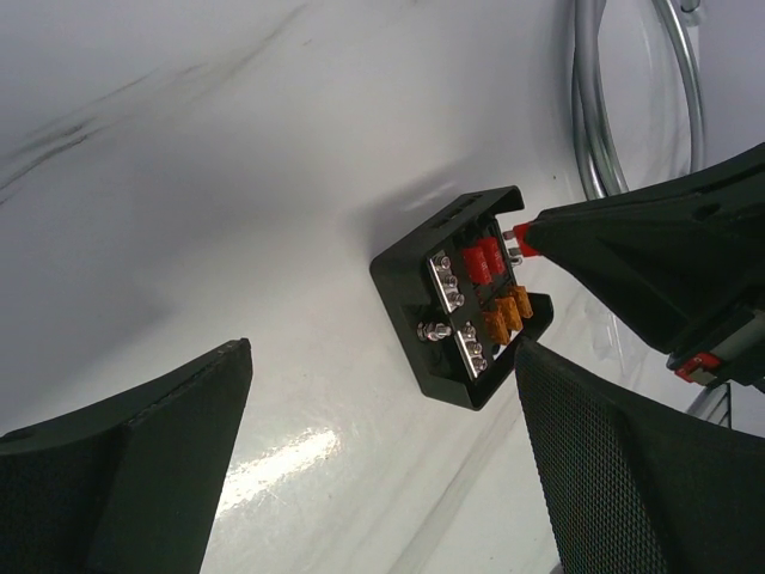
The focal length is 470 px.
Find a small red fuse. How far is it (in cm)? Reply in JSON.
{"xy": [476, 263], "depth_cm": 22.6}
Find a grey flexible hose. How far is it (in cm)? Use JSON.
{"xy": [601, 173], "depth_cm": 34.1}
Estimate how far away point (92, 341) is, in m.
0.149
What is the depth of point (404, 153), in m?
0.234
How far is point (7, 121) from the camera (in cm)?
13.3
